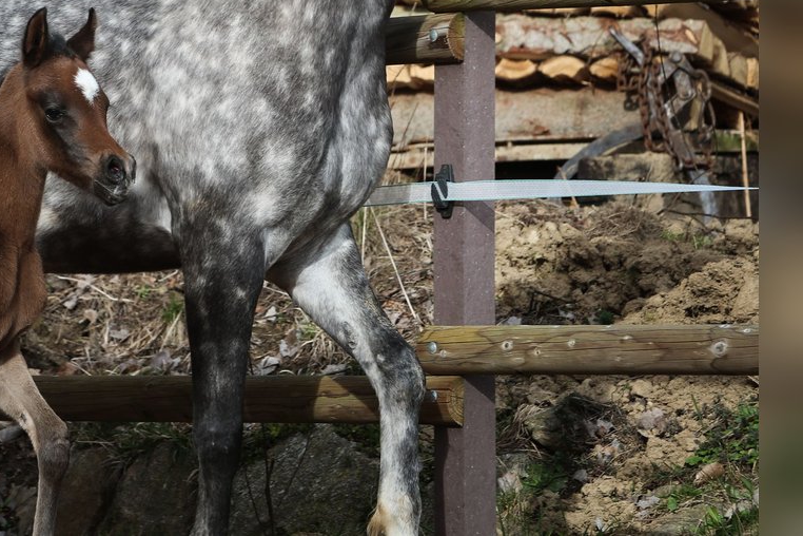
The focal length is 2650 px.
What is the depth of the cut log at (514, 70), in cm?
1420.3
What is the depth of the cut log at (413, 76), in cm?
1425.8
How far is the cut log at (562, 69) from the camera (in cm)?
1421.9
